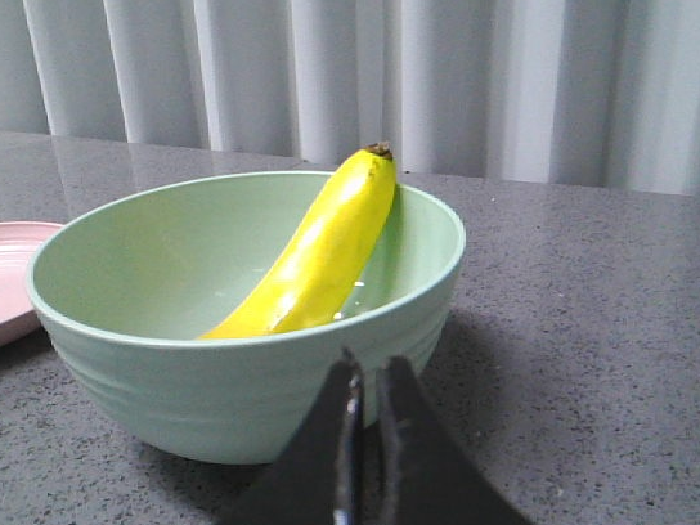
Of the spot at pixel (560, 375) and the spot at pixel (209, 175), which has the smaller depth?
The spot at pixel (560, 375)

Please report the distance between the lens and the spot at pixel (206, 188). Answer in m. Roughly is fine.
0.38 m

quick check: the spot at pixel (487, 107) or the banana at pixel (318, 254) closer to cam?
The banana at pixel (318, 254)

